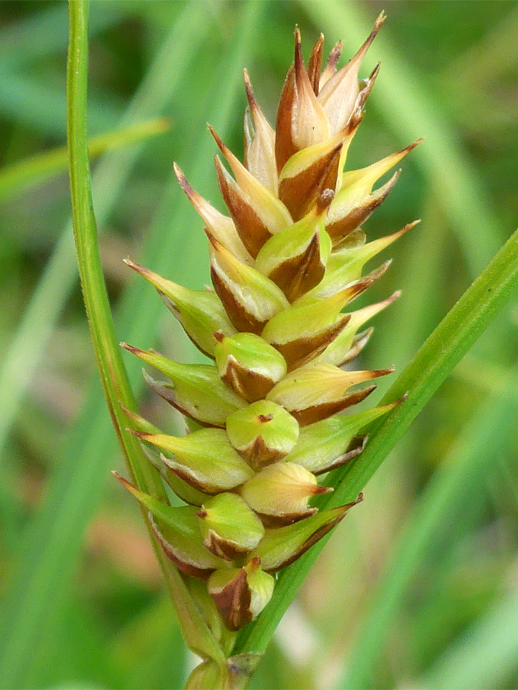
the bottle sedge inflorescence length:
19 mm
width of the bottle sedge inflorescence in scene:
9 mm
